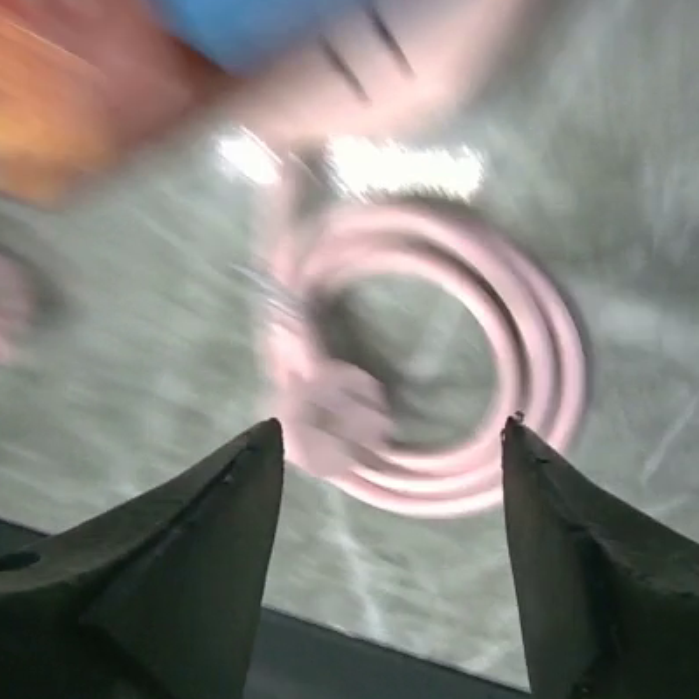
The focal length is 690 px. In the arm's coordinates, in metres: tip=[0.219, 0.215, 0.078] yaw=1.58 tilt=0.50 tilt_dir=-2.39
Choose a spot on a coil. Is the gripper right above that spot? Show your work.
Coil: at (436, 376)
Where the gripper would land: (478, 310)
Gap right in the picture: about -0.013 m
Gap up in the picture: about -0.026 m
Picture right, in the arm's axes = (cos(yaw), sin(yaw)) = (cos(1.58), sin(1.58)) = (-0.009, 1.000)
Picture up, in the arm's axes = (-sin(yaw), cos(yaw)) = (-1.000, -0.009)
Move = gap right * picture right + gap up * picture up = -0.013 * (-0.009, 1.000) + (-0.026) * (-1.000, -0.009) = (0.026, -0.013) m
New position = tip + move = (0.219, 0.215) + (0.026, -0.013) = (0.245, 0.202) m
Distance to move = sqrt(0.026^2 + (-0.013)^2) = 0.029 m
Lined up (within 0.02 m)? 0.029 >= 0.02, so no
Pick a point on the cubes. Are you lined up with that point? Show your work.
Cubes: at (16, 62)
Where the gripper would land: (478, 310)
Gap right in the picture: about -0.058 m
Gap up in the picture: about 0.077 m
Picture right, in the arm's axes = (cos(yaw), sin(yaw)) = (cos(1.58), sin(1.58)) = (-0.009, 1.000)
Picture up, in the arm's axes = (-sin(yaw), cos(yaw)) = (-1.000, -0.009)
Move = gap right * picture right + gap up * picture up = -0.058 * (-0.009, 1.000) + 0.077 * (-1.000, -0.009) = (-0.076, -0.059) m
New position = tip + move = (0.219, 0.215) + (-0.076, -0.059) = (0.143, 0.156) m
Distance to move = sqrt((-0.076)^2 + (-0.059)^2) = 0.096 m
Lined up (within 0.02 m)? 0.096 >= 0.02, so no
